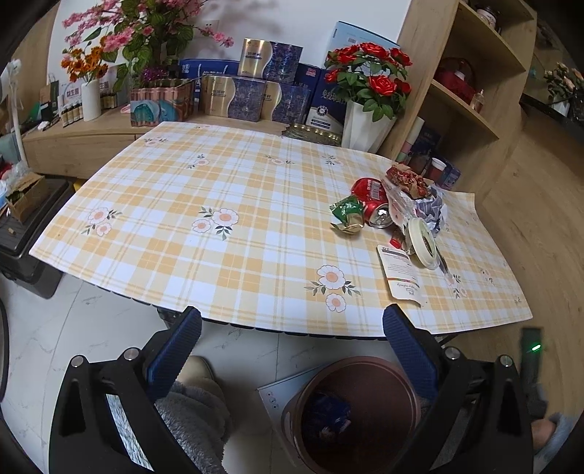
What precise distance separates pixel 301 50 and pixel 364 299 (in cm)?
80.1

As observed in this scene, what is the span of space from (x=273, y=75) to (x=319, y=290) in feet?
2.512

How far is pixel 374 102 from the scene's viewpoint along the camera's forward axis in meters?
0.510

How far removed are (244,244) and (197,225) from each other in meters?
0.073

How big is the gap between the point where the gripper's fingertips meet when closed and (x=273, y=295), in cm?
12.3

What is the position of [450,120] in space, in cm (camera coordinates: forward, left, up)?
(78.2, -79.9, 61.1)

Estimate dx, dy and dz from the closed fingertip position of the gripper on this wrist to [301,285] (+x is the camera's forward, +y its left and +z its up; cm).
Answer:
(13.9, -1.4, -1.7)

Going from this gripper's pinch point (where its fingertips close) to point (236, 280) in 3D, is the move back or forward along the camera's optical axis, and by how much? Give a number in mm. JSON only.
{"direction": "forward", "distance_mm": 120}

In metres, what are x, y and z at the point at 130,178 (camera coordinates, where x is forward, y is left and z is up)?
(0.325, 0.295, 0.117)

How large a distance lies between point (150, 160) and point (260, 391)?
0.623 metres

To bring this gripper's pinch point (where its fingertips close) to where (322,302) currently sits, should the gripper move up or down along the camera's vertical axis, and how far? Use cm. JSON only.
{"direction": "down", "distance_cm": 3.7}

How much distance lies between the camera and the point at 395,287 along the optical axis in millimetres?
280

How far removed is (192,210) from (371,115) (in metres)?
0.585

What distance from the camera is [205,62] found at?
0.644 m

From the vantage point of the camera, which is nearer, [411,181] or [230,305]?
[230,305]

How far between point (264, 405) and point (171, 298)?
1.540 ft

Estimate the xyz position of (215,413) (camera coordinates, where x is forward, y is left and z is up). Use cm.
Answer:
(32.1, 14.5, -33.1)

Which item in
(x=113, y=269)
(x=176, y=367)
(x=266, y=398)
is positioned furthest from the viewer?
(x=266, y=398)

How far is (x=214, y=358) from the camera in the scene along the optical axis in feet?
1.948

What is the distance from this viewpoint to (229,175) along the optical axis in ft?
1.295

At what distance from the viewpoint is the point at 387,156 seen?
0.680 metres

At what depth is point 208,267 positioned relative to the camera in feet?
0.829

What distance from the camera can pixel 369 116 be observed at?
58.0cm

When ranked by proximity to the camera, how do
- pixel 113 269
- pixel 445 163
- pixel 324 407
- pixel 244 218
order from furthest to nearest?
pixel 445 163 → pixel 324 407 → pixel 244 218 → pixel 113 269

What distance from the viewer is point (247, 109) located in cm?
70.8

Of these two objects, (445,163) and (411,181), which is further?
(445,163)

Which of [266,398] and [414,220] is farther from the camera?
[266,398]
